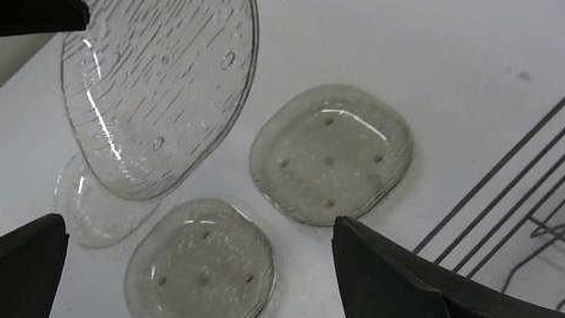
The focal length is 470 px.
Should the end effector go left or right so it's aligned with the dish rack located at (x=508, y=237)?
Right
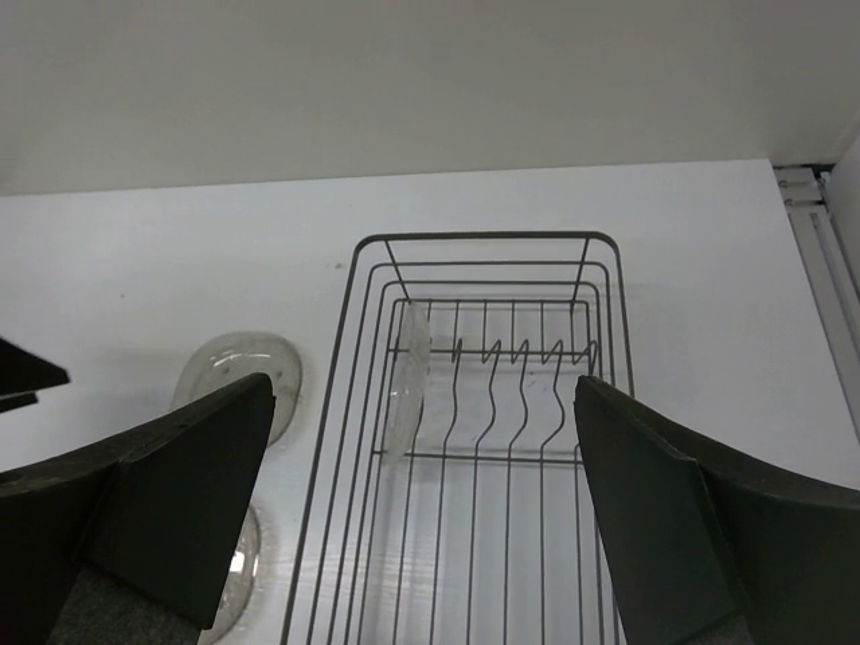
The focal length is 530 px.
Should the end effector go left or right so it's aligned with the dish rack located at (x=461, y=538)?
Right
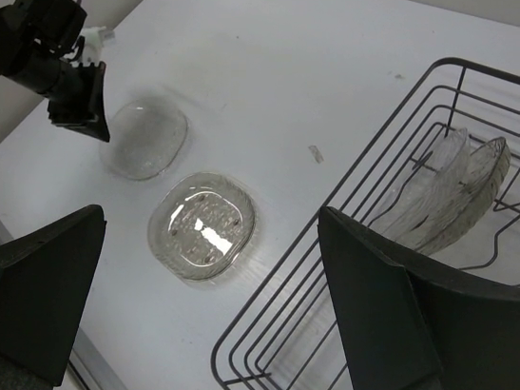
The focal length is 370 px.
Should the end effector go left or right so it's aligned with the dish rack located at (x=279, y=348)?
Right
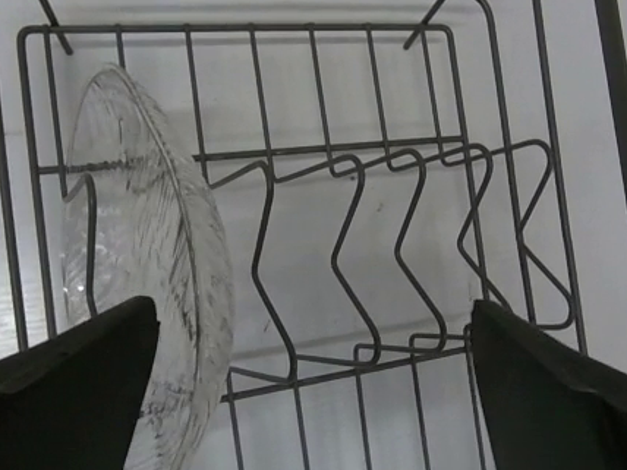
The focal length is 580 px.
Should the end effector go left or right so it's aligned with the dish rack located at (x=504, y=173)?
Right
